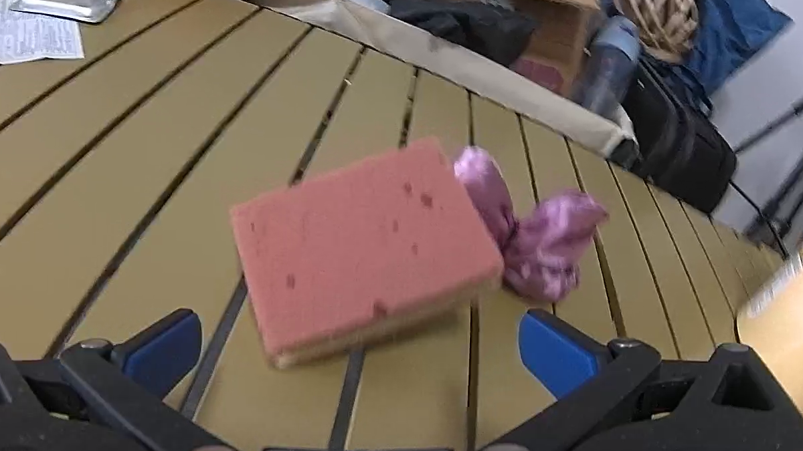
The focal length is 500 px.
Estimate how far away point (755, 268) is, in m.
0.484
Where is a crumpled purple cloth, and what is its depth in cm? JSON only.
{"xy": [539, 239], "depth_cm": 26.6}
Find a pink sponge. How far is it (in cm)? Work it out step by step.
Pixel: (365, 246)
Edge pixels: (247, 292), (477, 211)
Size in pixels = √((477 − 247)² + (292 − 211)²) = 244 px
True size ≈ 10.1 cm
Distance = focal length × true size ÷ size in pixels = 500 × 10.1 ÷ 244 = 20.7 cm
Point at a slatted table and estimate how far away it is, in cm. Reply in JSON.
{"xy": [31, 172], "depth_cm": 23.2}
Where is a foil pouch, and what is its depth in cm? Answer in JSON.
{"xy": [64, 3], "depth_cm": 36.2}
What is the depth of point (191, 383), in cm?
18.5
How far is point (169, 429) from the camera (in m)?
0.067
